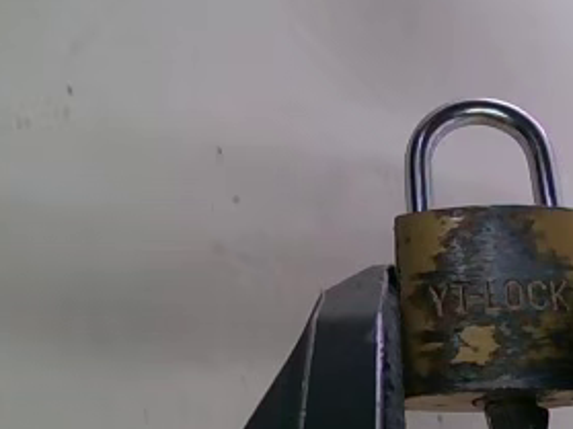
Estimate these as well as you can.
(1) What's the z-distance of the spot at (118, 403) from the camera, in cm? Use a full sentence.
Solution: In this image, the depth of the spot at (118, 403) is roughly 13.3 centimeters.
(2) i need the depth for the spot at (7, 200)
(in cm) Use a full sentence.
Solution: Looking through the camera, the spot at (7, 200) is about 14.1 centimeters away.
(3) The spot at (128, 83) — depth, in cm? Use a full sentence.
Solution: Along the camera's viewing axis, the spot at (128, 83) is 16.1 centimeters out.
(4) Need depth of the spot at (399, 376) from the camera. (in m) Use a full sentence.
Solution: The camera is separated from the spot at (399, 376) by 0.087 meters.
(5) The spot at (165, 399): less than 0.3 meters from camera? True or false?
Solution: True.
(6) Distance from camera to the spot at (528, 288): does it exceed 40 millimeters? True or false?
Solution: True.
